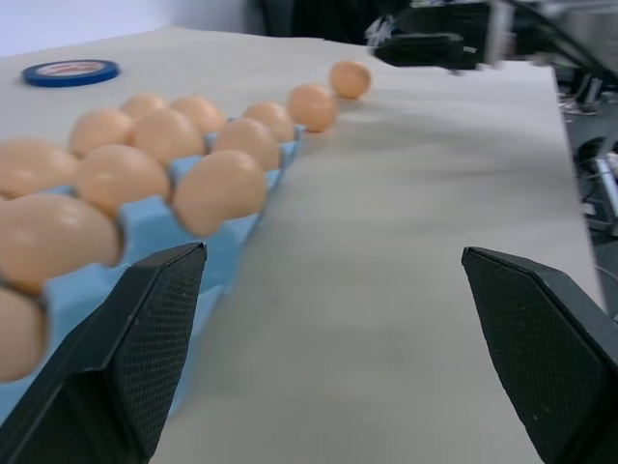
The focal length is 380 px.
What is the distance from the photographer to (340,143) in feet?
1.114

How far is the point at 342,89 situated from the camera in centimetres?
44.3

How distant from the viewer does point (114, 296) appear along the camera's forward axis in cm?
6.8

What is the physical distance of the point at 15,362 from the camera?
0.122 metres

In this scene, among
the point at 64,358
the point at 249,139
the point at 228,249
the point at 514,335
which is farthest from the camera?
the point at 249,139

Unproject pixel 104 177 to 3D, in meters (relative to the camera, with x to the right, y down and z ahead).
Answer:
(-0.096, -0.026, 0.178)

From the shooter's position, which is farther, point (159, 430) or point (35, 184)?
point (35, 184)

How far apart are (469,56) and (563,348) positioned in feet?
1.074

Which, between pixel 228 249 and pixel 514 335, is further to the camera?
pixel 228 249

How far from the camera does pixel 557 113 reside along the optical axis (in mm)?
417

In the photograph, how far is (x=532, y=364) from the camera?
0.072 meters

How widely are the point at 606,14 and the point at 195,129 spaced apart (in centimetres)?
30.7

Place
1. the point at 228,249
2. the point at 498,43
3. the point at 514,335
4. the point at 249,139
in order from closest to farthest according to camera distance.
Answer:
the point at 514,335
the point at 228,249
the point at 249,139
the point at 498,43

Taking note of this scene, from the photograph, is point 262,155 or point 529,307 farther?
point 262,155

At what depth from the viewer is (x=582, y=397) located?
6.0cm

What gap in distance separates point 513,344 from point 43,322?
5.79 inches

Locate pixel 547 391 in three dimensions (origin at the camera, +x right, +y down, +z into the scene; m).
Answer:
(0.043, 0.029, 0.068)

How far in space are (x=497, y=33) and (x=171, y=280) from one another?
34.0cm

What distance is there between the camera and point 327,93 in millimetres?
359

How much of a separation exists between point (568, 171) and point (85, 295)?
1.138ft

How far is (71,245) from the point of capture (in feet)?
0.481

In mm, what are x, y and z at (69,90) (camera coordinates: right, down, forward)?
(-308, -184, 483)
